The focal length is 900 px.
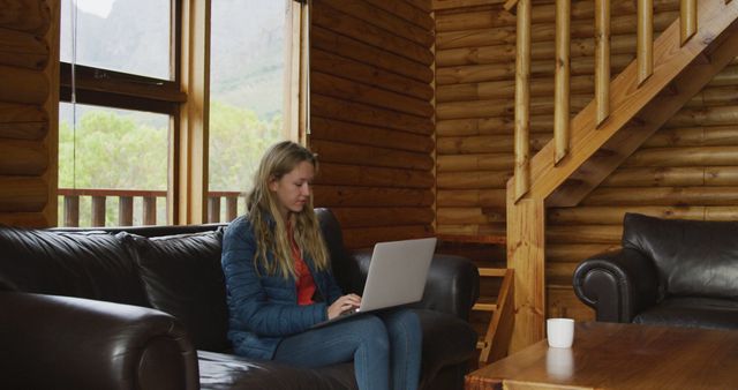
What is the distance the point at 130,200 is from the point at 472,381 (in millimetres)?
2118

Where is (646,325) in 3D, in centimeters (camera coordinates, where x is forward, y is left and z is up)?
(337, -104, -49)

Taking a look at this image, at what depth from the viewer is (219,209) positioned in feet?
15.0

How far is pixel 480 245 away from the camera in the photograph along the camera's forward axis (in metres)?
6.77

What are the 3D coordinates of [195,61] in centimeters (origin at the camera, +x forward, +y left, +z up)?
(428, 83, 64)

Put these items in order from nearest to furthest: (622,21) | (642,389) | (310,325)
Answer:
(642,389)
(310,325)
(622,21)

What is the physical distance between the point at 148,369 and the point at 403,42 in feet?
15.2

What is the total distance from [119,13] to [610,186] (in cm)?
379

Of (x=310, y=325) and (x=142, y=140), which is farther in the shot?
(x=142, y=140)

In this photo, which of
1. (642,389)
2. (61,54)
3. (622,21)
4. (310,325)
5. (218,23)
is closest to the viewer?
(642,389)

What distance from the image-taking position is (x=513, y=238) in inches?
212

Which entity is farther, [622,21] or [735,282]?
[622,21]

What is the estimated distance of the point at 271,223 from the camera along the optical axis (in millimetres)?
3178

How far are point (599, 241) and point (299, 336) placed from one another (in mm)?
3899

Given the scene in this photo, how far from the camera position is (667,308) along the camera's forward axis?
4.28 metres

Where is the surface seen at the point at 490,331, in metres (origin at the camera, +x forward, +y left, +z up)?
(5.13, -0.70, -0.78)

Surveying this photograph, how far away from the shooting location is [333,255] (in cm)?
401

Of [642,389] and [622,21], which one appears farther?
[622,21]

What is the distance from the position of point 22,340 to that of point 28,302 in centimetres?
12

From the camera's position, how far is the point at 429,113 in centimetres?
677

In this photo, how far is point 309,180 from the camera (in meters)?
3.28

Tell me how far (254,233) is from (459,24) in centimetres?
406

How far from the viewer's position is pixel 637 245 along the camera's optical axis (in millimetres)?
4898
